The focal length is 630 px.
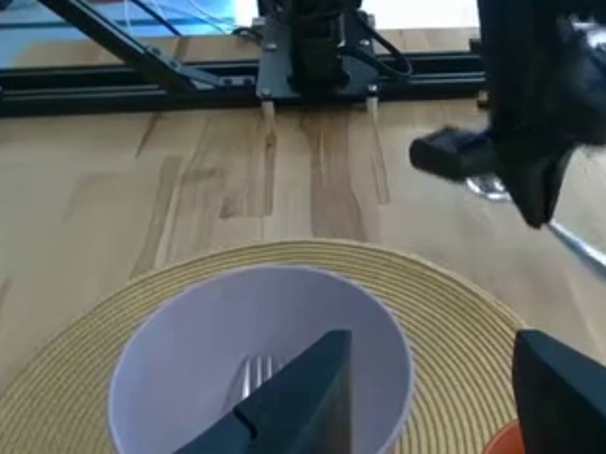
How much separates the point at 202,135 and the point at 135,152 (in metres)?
0.06

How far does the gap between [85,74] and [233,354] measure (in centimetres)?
43.8

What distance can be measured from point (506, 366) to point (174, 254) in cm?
26.0

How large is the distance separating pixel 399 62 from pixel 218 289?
0.41m

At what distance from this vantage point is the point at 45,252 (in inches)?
19.83

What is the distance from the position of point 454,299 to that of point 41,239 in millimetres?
324

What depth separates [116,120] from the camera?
65.1 centimetres

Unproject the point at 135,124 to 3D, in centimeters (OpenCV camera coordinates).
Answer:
(-16.1, -10.1, 64.2)

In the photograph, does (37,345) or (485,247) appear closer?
(37,345)

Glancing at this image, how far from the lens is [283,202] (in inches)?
20.90

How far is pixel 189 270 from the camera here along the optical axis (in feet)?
1.55

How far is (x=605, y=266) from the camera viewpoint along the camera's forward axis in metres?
0.44

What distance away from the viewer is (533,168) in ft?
1.36

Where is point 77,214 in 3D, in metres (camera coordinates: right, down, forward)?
(-0.181, -0.010, 0.537)

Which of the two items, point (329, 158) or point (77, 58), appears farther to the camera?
point (77, 58)

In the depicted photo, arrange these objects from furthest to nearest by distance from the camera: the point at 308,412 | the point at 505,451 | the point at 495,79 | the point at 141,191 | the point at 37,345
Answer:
the point at 141,191 > the point at 37,345 > the point at 495,79 > the point at 505,451 > the point at 308,412

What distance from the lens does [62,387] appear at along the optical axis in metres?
0.40

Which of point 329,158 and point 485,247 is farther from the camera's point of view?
point 329,158

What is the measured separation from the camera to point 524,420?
94 mm

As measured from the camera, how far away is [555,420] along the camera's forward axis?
81 mm

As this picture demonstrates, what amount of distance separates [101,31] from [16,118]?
0.14 m

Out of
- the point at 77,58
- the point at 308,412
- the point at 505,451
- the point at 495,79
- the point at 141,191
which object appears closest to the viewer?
the point at 308,412

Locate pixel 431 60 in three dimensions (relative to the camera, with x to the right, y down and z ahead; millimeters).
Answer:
(143, -182, 678)
